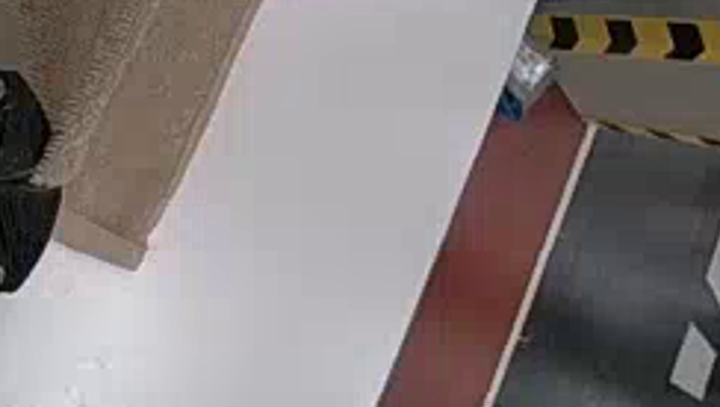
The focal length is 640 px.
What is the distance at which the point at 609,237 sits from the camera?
373.4 centimetres

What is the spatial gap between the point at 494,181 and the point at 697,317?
4679mm

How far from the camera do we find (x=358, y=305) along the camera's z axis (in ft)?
1.595

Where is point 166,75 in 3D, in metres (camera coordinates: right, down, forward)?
(-0.092, -0.061, 0.294)

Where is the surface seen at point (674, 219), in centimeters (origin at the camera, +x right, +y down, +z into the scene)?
(215.0, 10.4, 475.5)

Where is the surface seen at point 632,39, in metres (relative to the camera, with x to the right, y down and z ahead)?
(0.869, -0.532, 2.169)

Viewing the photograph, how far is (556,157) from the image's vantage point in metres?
2.879

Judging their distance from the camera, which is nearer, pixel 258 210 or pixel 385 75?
pixel 258 210

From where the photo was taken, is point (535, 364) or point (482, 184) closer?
point (482, 184)

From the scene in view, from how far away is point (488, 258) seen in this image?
259.3 cm

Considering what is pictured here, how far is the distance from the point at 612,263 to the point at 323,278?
3742 mm

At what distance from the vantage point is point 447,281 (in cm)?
237.4

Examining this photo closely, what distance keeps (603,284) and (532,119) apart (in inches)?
63.78

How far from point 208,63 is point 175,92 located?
2.3 centimetres

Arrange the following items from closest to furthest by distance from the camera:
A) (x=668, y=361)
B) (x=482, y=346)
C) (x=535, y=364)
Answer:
(x=482, y=346)
(x=535, y=364)
(x=668, y=361)

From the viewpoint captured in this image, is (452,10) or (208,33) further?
(452,10)

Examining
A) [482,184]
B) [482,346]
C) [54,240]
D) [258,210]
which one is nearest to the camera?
[54,240]

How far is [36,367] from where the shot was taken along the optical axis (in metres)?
0.289

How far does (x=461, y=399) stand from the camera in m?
2.737

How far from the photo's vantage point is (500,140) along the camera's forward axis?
242.4 centimetres

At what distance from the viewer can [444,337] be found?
2470mm

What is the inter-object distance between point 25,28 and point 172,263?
0.158 m

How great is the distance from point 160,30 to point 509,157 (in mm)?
2327
